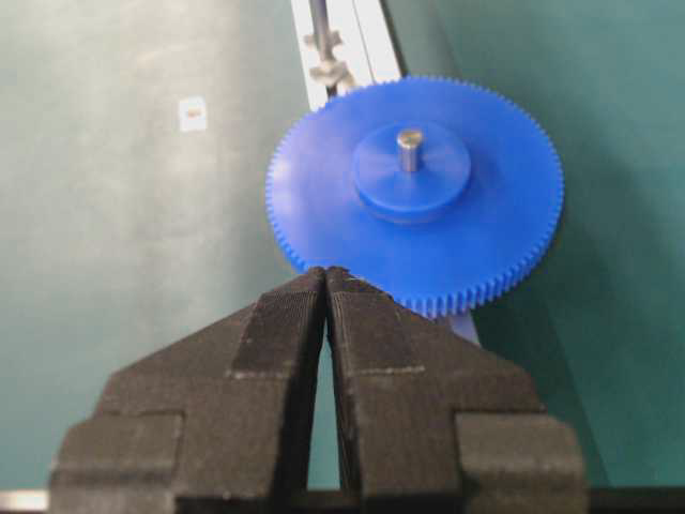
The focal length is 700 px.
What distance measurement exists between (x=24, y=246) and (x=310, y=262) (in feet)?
0.668

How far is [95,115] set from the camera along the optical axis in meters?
0.488

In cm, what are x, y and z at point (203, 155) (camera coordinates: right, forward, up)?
(-8.8, 45.5, 7.3)

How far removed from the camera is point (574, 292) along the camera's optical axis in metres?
0.370

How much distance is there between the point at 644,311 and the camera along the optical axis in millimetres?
360

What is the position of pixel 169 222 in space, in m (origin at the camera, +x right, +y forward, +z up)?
(-0.103, 0.427, 0.028)

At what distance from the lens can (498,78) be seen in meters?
0.463

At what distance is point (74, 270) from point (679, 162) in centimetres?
36.4

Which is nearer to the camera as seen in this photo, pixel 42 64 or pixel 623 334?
pixel 623 334

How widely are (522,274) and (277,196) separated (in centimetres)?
12.8

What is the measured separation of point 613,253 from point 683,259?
36 mm

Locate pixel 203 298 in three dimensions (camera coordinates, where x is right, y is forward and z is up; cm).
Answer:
(-7.6, 39.3, -1.7)

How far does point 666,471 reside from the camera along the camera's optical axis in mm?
314

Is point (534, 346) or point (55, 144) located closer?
point (534, 346)

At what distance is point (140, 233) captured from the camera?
42.4 cm

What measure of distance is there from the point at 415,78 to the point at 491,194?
0.093m

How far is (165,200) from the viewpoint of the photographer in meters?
0.437

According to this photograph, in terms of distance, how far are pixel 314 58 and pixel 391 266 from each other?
7.24 inches

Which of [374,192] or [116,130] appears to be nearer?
[374,192]

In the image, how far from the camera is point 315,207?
0.352m

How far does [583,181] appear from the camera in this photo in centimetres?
41.0
